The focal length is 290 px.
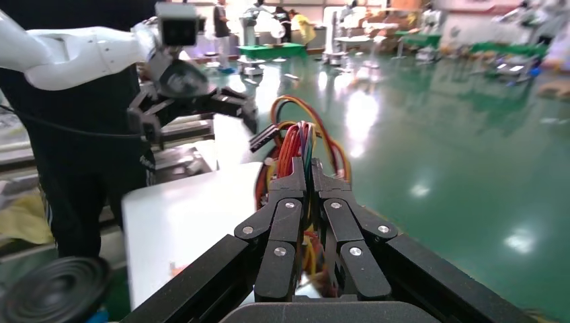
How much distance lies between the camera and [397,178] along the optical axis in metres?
2.551

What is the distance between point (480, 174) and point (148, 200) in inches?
104.87

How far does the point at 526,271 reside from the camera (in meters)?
1.682

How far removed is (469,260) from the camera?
176.4 centimetres

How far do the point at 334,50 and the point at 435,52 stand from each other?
7.531 ft

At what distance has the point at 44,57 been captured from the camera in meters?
0.506

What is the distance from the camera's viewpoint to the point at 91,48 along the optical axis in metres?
0.520

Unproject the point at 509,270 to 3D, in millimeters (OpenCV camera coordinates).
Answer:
(1296, 617, 1691)

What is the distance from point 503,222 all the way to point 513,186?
538mm

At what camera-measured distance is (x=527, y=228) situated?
6.478 feet

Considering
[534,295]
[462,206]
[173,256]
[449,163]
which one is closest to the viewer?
[173,256]

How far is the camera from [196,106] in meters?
0.379

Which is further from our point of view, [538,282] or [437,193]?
[437,193]

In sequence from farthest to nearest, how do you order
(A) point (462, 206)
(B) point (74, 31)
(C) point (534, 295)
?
1. (A) point (462, 206)
2. (C) point (534, 295)
3. (B) point (74, 31)

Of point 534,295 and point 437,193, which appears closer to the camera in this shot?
point 534,295

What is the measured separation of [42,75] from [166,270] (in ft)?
1.745

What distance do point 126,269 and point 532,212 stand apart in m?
2.743

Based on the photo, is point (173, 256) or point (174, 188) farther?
point (174, 188)

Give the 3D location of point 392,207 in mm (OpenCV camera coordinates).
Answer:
(801, 324, 2222)

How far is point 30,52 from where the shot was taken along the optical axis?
0.491m

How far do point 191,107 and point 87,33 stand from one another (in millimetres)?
315

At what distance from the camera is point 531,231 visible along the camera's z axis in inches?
77.03

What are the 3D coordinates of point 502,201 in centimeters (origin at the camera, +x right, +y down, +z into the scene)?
(165.5, 28.2, 223.5)
